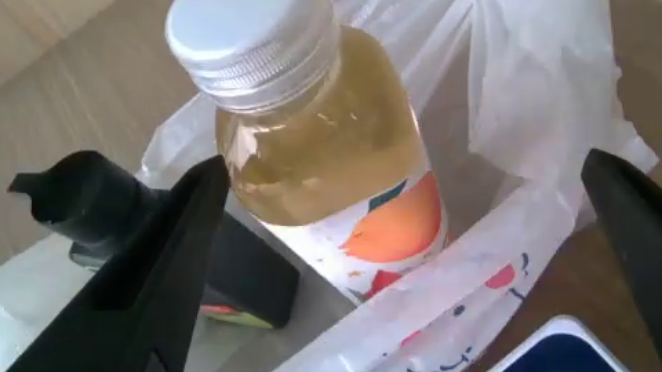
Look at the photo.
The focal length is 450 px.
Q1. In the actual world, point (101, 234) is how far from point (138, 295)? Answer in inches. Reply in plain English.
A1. Around 4.2 in.

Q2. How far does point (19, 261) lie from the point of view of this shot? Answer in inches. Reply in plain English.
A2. Depth: 9.7 in.

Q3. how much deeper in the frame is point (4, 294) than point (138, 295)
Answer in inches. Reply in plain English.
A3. Depth difference is 6.1 in.

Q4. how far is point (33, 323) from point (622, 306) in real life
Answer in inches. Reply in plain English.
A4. I'd say 11.1 in.

